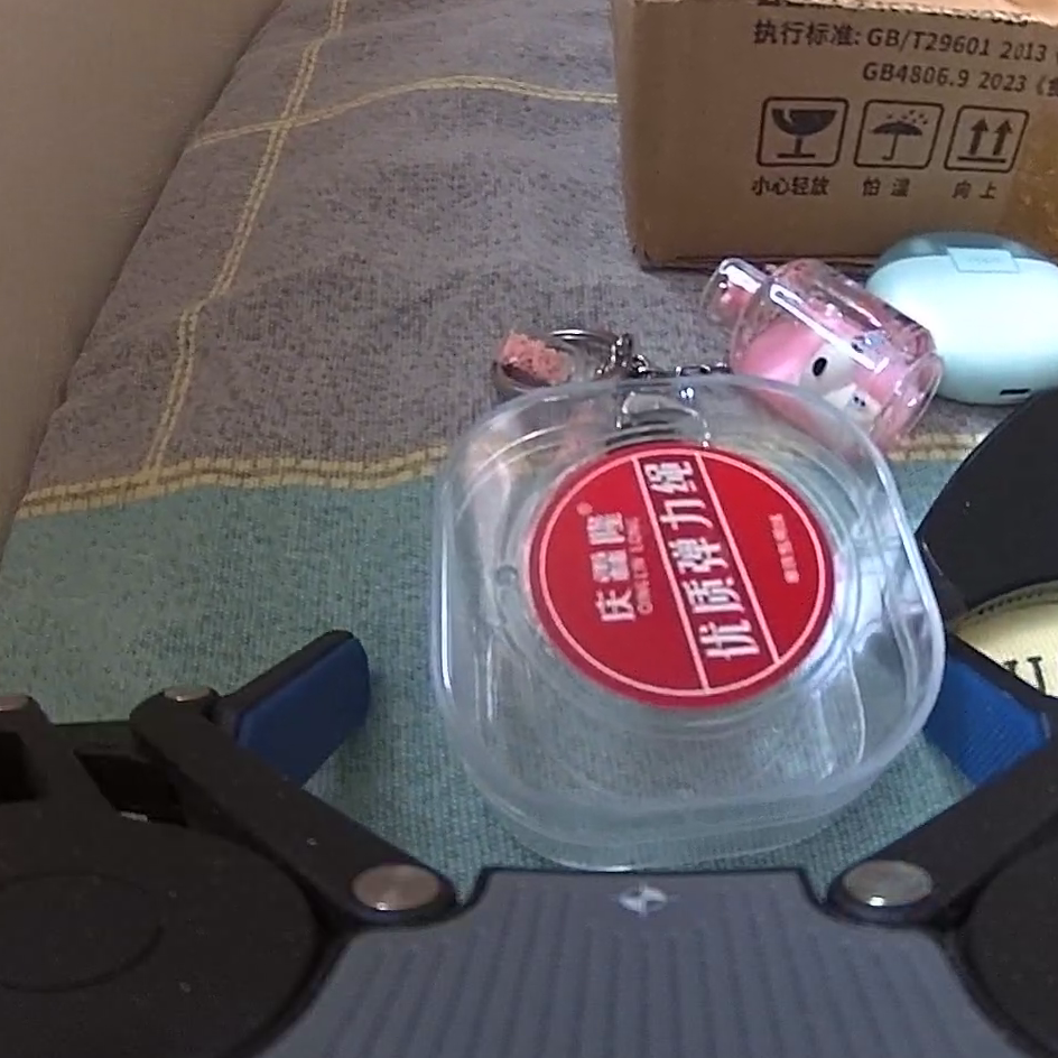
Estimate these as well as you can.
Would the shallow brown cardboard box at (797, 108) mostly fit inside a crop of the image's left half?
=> No.
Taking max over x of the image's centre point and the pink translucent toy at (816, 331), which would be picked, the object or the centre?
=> The object.
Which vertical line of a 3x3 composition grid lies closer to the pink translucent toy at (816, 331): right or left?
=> Right.
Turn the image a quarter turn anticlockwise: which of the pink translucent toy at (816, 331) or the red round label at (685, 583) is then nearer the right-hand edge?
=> The red round label.
